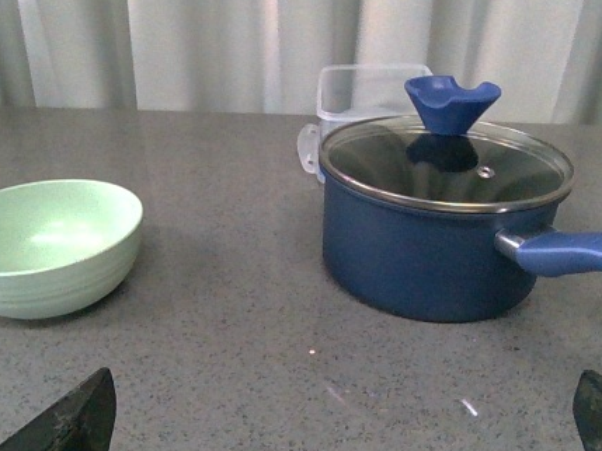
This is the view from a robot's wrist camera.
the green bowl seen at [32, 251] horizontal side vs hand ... left
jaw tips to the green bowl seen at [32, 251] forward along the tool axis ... 11 inches
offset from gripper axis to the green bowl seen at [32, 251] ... 8 inches left, 5 inches down
